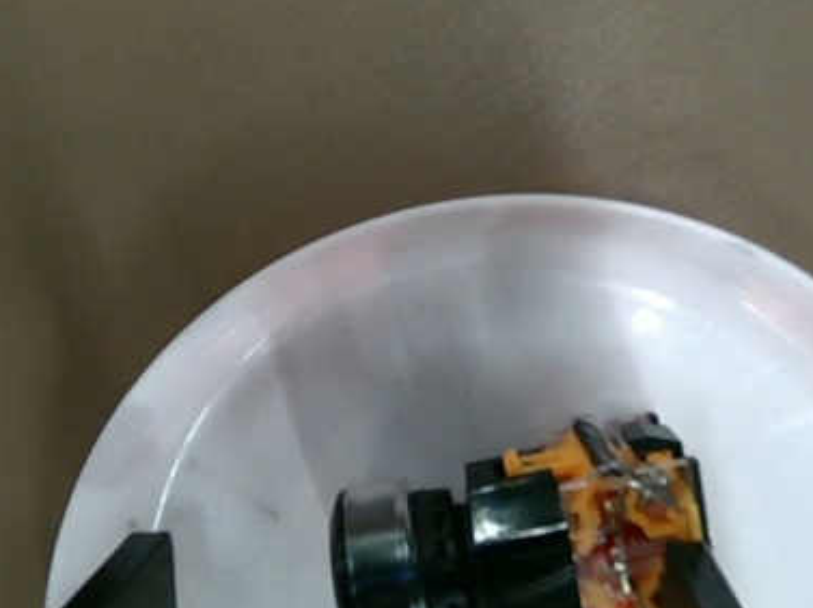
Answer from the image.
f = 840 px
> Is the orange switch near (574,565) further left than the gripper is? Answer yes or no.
No.
